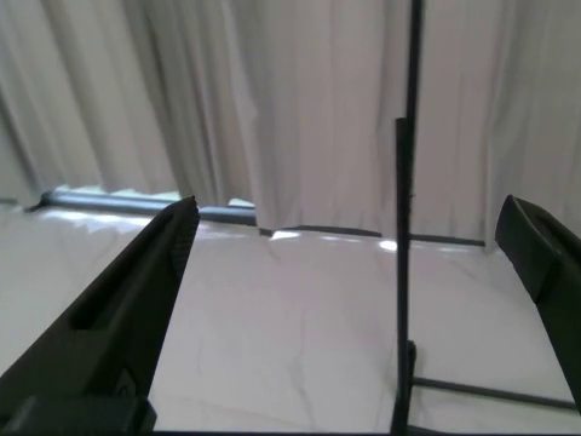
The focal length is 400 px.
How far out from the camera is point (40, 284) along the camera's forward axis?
1.620m

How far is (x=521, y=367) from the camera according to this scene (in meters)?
1.038

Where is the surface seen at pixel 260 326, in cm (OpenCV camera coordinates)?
(-9.2, 35.3, 128.9)

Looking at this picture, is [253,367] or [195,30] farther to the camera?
[195,30]

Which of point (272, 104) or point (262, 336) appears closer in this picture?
point (262, 336)

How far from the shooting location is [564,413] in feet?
2.960

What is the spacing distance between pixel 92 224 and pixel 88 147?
0.387m

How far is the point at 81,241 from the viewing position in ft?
6.122

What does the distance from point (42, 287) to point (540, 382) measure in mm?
1750

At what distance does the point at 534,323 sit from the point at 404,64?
0.950 m

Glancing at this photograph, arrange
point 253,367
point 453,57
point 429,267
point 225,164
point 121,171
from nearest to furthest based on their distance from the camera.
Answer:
point 253,367
point 453,57
point 429,267
point 225,164
point 121,171

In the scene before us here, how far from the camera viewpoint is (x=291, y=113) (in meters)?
1.571

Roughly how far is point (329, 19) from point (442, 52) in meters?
0.403

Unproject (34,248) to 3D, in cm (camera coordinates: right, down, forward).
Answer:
(-116.3, 14.2, 186.8)

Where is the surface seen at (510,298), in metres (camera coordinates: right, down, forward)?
(0.744, 0.273, 1.274)

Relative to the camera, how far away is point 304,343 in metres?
1.207

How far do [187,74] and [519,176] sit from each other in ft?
4.459

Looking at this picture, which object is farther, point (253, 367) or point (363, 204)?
point (363, 204)

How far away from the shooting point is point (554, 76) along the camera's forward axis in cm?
122.0

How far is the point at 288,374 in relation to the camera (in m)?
1.112

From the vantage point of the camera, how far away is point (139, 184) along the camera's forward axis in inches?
80.05

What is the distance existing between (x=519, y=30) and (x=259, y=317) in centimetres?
124.9

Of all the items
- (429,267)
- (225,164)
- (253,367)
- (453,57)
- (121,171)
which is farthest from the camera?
(121,171)
